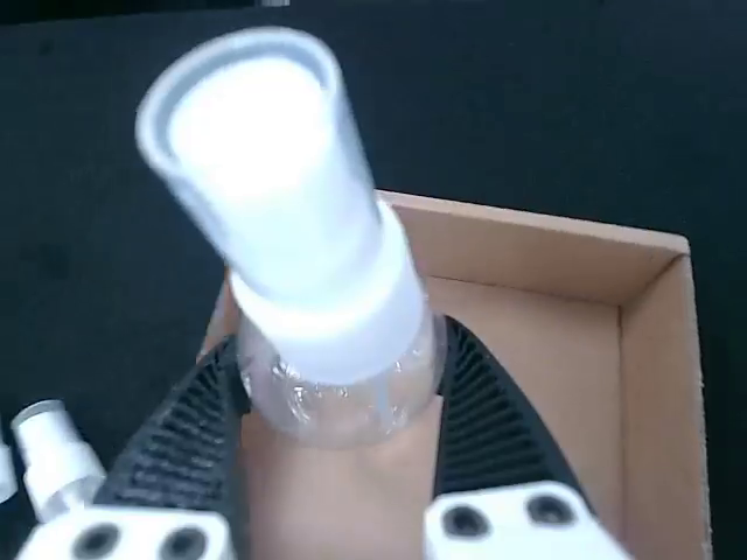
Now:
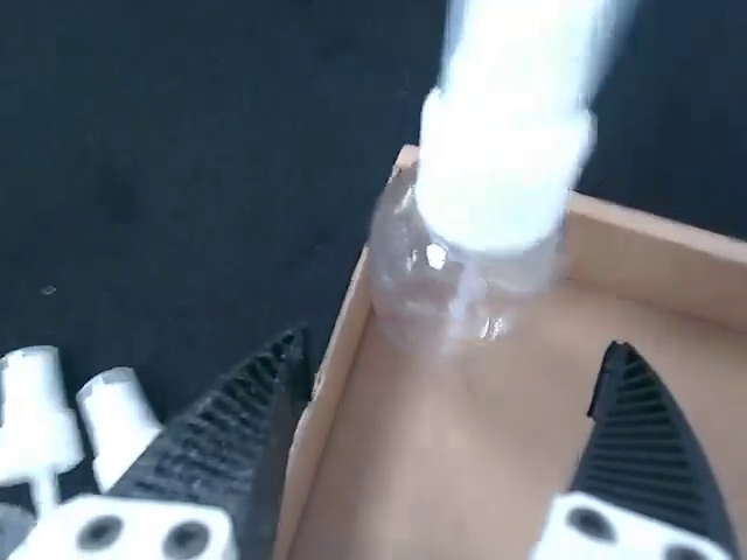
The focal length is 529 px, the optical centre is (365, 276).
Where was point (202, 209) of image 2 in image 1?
[120, 260]
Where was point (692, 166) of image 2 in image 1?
[515, 184]
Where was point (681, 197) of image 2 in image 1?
[509, 209]
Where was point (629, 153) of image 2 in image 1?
[465, 180]
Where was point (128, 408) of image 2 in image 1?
[56, 432]
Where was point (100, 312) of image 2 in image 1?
[32, 354]
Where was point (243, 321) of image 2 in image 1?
[156, 346]
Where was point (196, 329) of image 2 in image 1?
[116, 358]
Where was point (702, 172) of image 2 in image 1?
[523, 188]
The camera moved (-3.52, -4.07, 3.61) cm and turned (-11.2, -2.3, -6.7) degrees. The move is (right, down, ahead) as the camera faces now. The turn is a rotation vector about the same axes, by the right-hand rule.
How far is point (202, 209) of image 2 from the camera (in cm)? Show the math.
Match in image 1: (120, 260)
Lens distortion: small
Corrected for the turn = (120, 260) rotated by (11.2, 2.3, 6.7) degrees = (148, 128)
Parallax in y = 128 - 209 = -81 px
Pixels from centre = 128 - 276 = -148 px
Depth = (focal length * move down - pixels from centre * move ahead) / parallax = (529 * (-4.07) - (-148) * 3.61) / (-81) = (-2153.03 - (-534.28)) / (-81) = -1618.75 / (-81) = 20.0 cm
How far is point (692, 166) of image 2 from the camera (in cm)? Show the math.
Match in image 1: (515, 184)
Lens distortion: small
Corrected for the turn = (515, 184) rotated by (11.2, 2.3, 6.7) degrees = (564, 92)
Parallax in x = 564 - 692 = -128 px
Pixels from centre = 564 - 365 = 199 px
Depth = (focal length * move right - pixels from centre * move ahead) / parallax = (529 * (-3.52) - 199 * 3.61) / (-128) = (-1862.08 - 718.39) / (-128) = -2580.47 / (-128) = 20.2 cm
